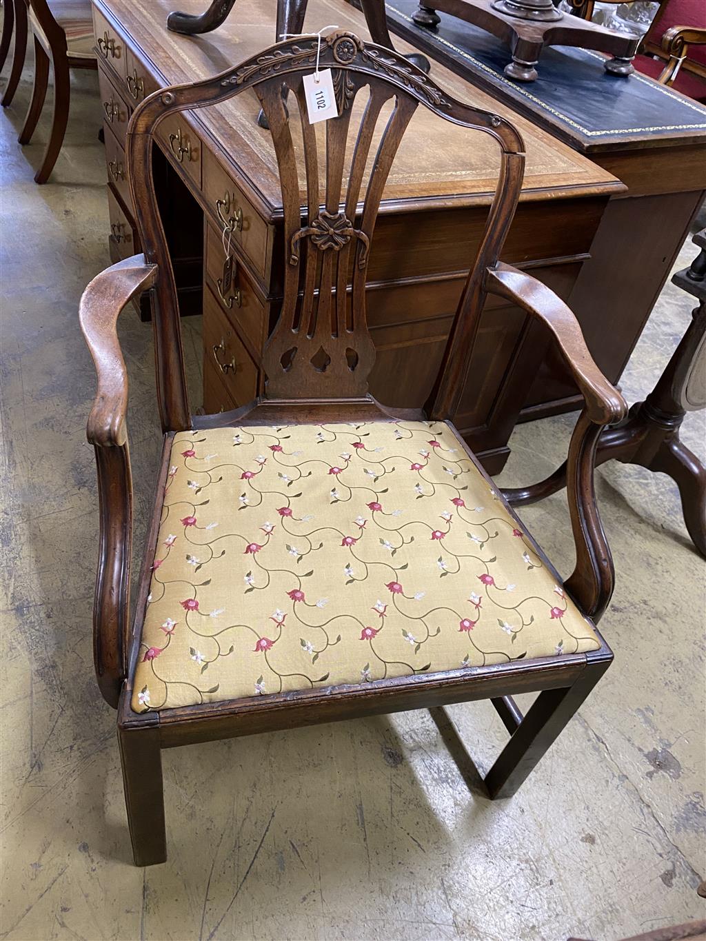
[INFO] range to the surface at (613, 769): 1.6 m
[INFO] the white auction tag depth (from camera): 1.3 m
[INFO] distance from camera to the shaped chair arm at (113, 466): 1.1 m
[INFO] camera range to the mahogany elbow chair at (329, 472): 1.4 m
[INFO] farther item, the yellow floral upholstery at (336, 564) vs the surface at (445, 724): the surface at (445, 724)
